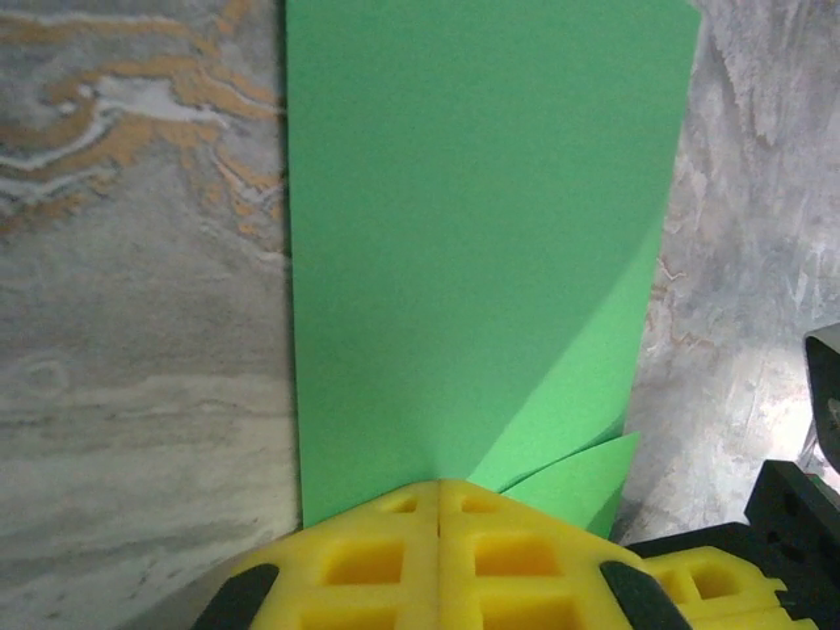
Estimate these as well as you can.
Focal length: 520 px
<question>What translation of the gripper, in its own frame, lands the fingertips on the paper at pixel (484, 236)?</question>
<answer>Right 0.8 cm, up 4.6 cm, forward 1.5 cm</answer>
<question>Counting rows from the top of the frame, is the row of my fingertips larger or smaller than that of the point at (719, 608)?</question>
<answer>Smaller</answer>
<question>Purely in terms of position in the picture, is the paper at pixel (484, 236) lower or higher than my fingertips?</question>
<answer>Higher</answer>
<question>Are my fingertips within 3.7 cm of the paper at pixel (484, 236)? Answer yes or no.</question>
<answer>No</answer>
